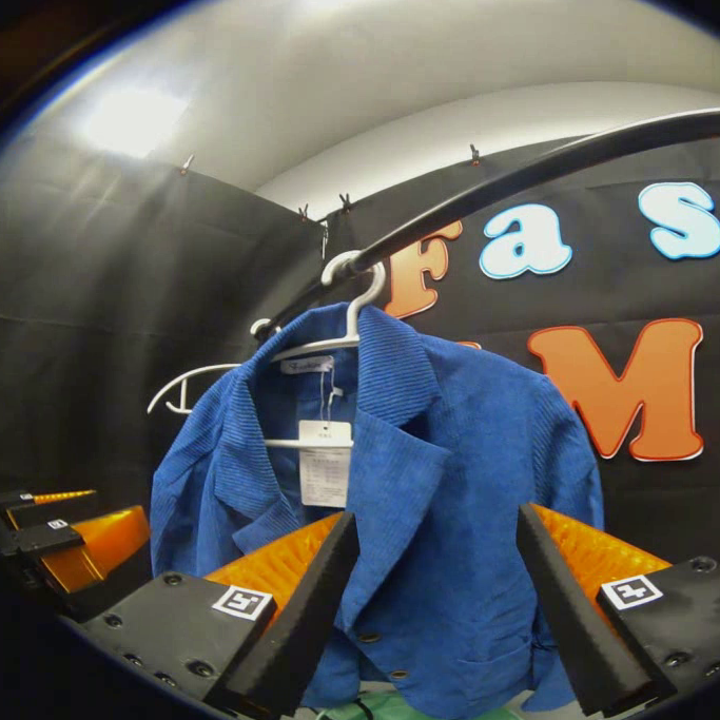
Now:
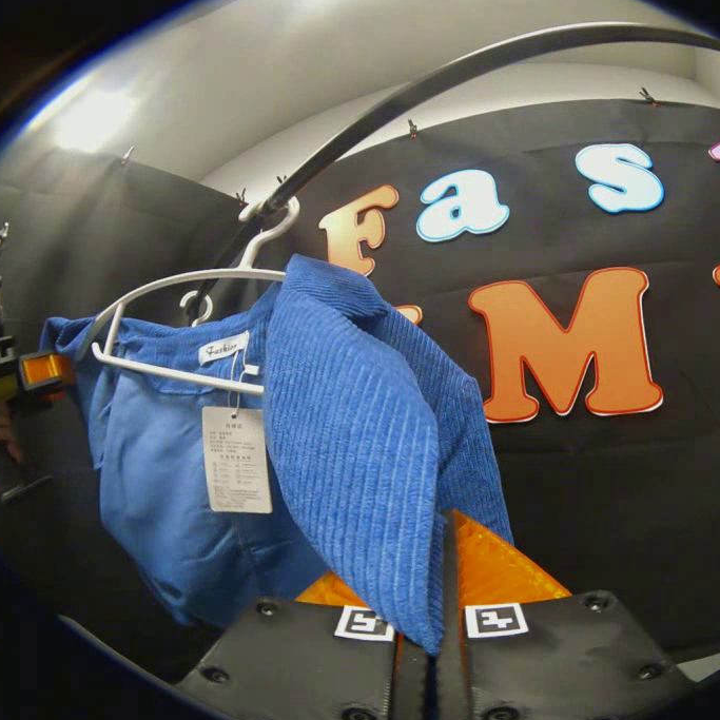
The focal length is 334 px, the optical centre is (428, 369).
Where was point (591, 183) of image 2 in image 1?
[653, 226]
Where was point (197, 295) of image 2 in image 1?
[268, 324]
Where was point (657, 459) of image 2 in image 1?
[688, 505]
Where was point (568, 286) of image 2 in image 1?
[625, 334]
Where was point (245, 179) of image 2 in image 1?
[304, 193]
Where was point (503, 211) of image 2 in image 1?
[566, 251]
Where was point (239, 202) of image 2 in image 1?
[303, 219]
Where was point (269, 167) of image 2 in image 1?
[328, 182]
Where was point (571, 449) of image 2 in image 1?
[611, 491]
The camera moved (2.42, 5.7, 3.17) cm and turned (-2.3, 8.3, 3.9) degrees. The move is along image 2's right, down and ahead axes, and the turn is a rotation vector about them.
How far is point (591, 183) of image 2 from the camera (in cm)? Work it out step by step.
Match in image 1: (653, 226)
Lens distortion: too large to triangulate
Depth by eye ≈ 58.7 cm
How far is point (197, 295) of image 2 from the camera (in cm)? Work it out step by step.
Match in image 1: (268, 324)
Lens distortion: too large to triangulate
Depth by eye ≈ 45.4 cm
